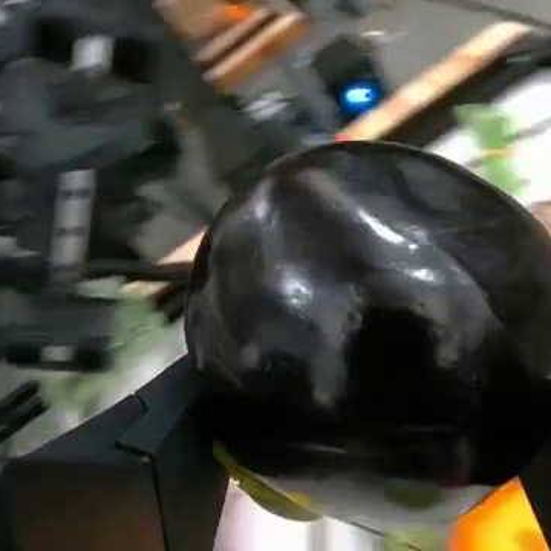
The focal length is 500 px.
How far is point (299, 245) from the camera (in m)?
0.067
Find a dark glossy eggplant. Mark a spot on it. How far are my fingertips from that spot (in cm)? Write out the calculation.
Where the fingertips would meet: at (379, 356), depth ≈ 10.9 cm
Dark glossy eggplant: at (381, 311), depth ≈ 6.4 cm
Forward = object depth − fingertip depth = 6.4 − 10.9 = -4.5 cm
Right of the fingertips ≈ -0.4 cm
Down from the fingertips ≈ -1.3 cm
Total distance = √(forward² + right² + down²) = √((-4.5)² + (-0.4)² + (-1.3)²) = 4.7 cm
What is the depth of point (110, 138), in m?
0.213
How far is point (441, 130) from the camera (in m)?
0.617
